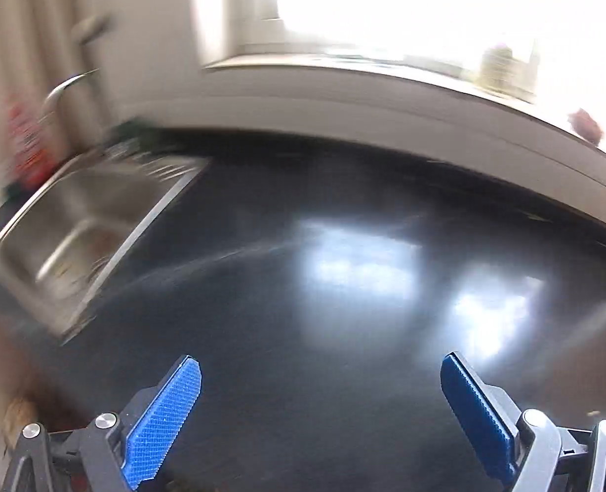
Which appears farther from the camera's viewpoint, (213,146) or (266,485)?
(213,146)

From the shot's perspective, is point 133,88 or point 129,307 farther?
point 133,88

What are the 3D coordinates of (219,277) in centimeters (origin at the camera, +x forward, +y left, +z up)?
(35.8, 10.1, -3.7)

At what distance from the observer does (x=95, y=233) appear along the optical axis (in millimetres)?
679

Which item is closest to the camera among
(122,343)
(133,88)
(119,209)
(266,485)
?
(266,485)

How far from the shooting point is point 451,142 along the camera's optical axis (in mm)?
433

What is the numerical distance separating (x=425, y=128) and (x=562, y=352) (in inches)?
15.23

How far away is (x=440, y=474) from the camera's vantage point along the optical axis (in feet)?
0.64

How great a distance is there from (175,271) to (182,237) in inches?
2.47

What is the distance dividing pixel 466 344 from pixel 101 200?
2.613 feet

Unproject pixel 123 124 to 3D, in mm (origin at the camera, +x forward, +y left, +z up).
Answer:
(578, 418, 290)

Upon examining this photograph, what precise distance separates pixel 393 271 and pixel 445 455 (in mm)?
220

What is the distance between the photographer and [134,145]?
0.55 m

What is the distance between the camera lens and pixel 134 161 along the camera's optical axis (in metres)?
0.55

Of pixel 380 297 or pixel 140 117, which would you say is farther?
pixel 140 117

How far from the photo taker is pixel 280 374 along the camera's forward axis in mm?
274

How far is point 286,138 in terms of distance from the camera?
20.76 inches

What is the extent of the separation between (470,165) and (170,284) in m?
0.49

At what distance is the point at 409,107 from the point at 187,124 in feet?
1.44

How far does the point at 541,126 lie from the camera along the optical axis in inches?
13.43

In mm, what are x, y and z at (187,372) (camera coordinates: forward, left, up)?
(102, 44, -47)

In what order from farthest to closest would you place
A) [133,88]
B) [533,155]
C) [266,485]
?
[133,88] > [533,155] > [266,485]

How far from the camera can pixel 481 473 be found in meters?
0.19
